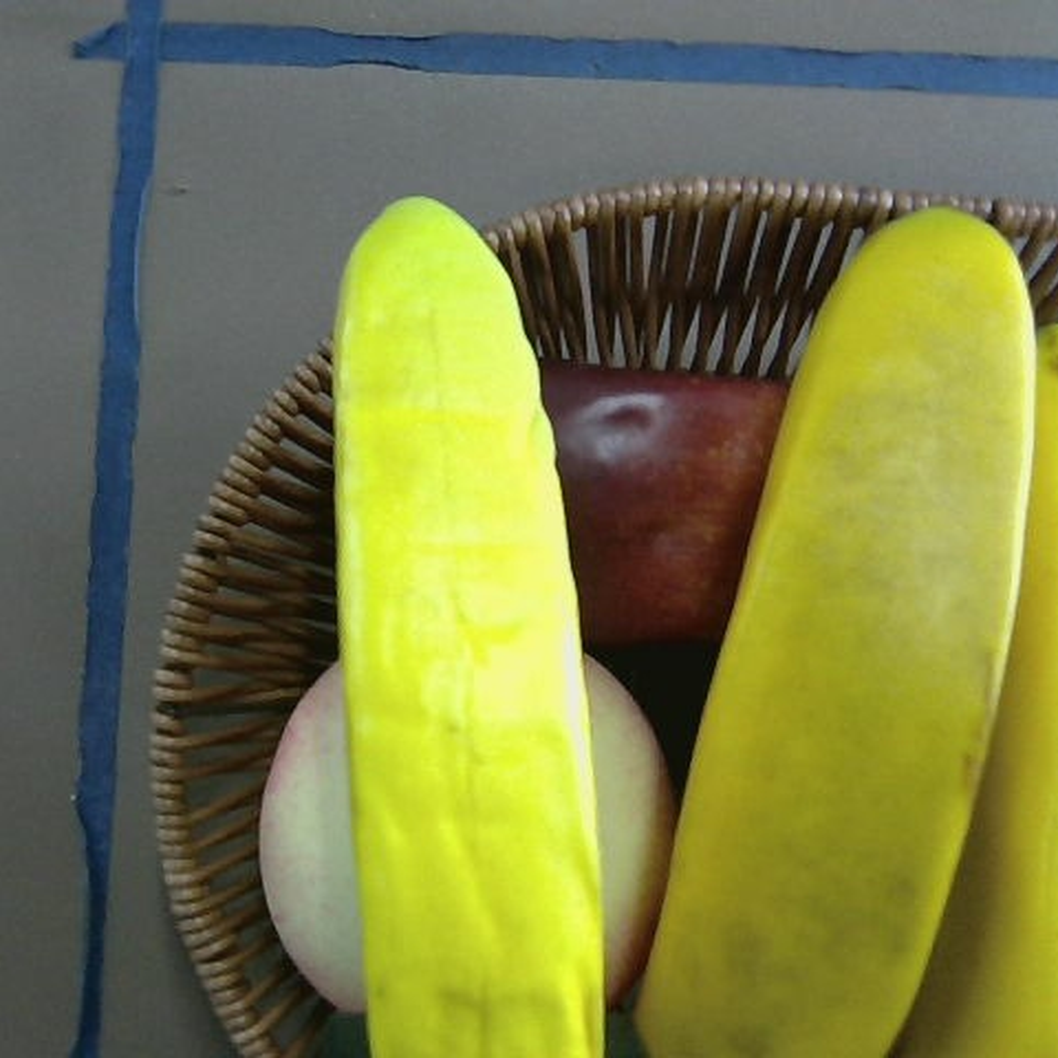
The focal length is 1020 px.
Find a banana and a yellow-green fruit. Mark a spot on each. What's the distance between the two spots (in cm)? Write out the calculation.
Banana: pixel (457, 594), depth ≈ 14.0 cm
Yellow-green fruit: pixel (858, 677), depth ≈ 14.6 cm
Offset in the image plane ≈ 5.9 cm
Depth offset = 14.6 − 14.0 = 0.6 cm
Distance = √(offset in the image plane² + depth offset²) = √(5.9² + 0.6²) = 5.9 cm
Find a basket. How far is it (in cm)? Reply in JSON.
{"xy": [691, 274], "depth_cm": 22.1}
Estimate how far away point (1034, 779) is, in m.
0.148
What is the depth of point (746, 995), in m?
0.150
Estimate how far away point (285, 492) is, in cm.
21.7
